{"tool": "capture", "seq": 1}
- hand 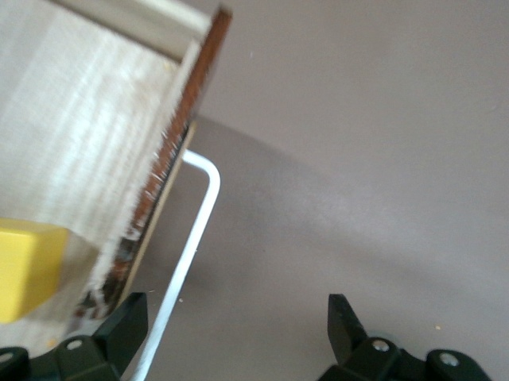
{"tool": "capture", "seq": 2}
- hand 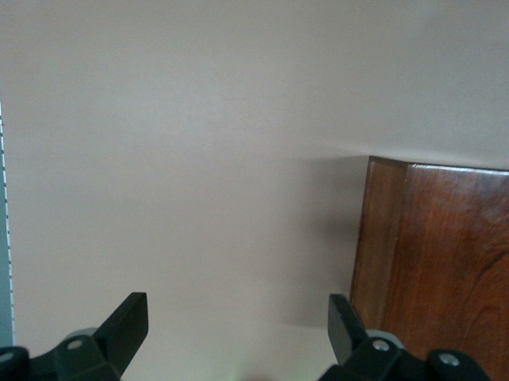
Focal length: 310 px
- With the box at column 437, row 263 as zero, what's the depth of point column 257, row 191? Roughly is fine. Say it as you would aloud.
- nine inches
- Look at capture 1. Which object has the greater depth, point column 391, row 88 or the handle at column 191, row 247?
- point column 391, row 88
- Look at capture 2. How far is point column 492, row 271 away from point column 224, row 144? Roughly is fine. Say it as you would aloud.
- twenty-one inches
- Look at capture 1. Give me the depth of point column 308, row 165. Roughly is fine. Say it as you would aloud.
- fourteen inches
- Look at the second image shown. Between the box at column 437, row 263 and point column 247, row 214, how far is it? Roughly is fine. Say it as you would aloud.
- fifteen inches
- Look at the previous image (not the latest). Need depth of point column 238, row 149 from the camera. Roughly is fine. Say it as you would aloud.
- fourteen inches
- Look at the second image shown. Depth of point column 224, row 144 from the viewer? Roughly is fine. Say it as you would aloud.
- twenty-six inches
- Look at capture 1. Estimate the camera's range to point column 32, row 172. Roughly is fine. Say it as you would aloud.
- eight inches
